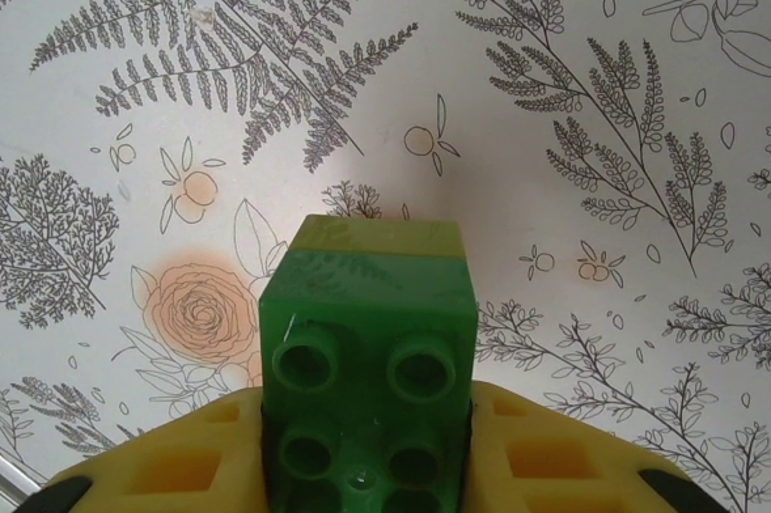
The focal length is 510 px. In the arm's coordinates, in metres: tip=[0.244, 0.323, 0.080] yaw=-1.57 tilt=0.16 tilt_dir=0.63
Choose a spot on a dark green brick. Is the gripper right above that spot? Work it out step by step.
Dark green brick: pixel (372, 338)
Where the gripper would land: (362, 414)
Gap right in the image ≈ 0.003 m
Gap up in the image ≈ 0.022 m
Image right, in the arm's axes = (cos(yaw), sin(yaw)) = (cos(-1.57), sin(-1.57)) = (0.001, -1.000)
Image up, in the arm's axes = (-sin(yaw), cos(yaw)) = (1.000, 0.001)
Move = gap right * image right + gap up * image up = 0.003 * (0.001, -1.000) + 0.022 * (1.000, 0.001) = (0.022, -0.003) m
New position = tip + move = (0.244, 0.323) + (0.022, -0.003) = (0.266, 0.320) m
Length of the move = sqrt(0.022^2 + (-0.003)^2) = 0.022 m
Lined up (within 0.02 m)? 0.022 >= 0.02, so no
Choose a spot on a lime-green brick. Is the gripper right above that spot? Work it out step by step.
Lime-green brick: pixel (378, 237)
Where the gripper would land: (362, 414)
Gap right in the image ≈ 0.003 m
Gap up in the image ≈ 0.029 m
Image right, in the arm's axes = (cos(yaw), sin(yaw)) = (cos(-1.57), sin(-1.57)) = (0.001, -1.000)
Image up, in the arm's axes = (-sin(yaw), cos(yaw)) = (1.000, 0.001)
Move = gap right * image right + gap up * image up = 0.003 * (0.001, -1.000) + 0.029 * (1.000, 0.001) = (0.029, -0.003) m
New position = tip + move = (0.244, 0.323) + (0.029, -0.003) = (0.273, 0.320) m
Length of the move = sqrt(0.029^2 + (-0.003)^2) = 0.029 m
Lined up (within 0.02 m)? 0.029 >= 0.02, so no
